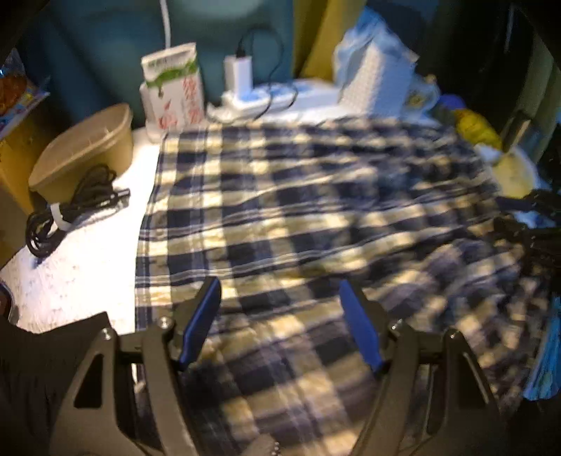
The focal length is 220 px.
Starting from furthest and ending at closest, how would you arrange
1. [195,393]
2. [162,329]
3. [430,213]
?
[430,213]
[195,393]
[162,329]

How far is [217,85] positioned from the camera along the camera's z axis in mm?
258

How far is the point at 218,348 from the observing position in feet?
0.392

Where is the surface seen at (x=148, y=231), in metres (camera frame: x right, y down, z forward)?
(-0.111, 0.003, 0.162)

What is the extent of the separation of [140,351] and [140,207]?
160mm

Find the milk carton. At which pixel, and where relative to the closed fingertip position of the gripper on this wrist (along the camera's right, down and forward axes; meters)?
(174, 88), offset (-0.116, -0.192, 0.055)

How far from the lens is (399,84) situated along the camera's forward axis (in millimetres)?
232

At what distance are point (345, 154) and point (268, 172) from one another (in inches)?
3.48

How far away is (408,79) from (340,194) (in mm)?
245

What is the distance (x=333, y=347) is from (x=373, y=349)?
5.8 cm

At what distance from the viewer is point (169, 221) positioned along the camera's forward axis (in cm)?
16.7

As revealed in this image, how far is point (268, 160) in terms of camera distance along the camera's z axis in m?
0.206

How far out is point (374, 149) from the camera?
224 millimetres

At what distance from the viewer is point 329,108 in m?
0.303

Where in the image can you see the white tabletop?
(81,260)

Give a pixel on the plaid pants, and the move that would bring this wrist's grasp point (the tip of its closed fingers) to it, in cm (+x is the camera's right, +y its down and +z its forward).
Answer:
(298,218), offset (1.7, -4.3, 4.1)

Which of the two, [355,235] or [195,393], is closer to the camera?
[195,393]

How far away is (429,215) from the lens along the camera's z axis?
0.590 feet

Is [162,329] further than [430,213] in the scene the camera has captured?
No

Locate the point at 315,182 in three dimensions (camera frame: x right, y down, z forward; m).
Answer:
(0.034, -0.041, 0.191)
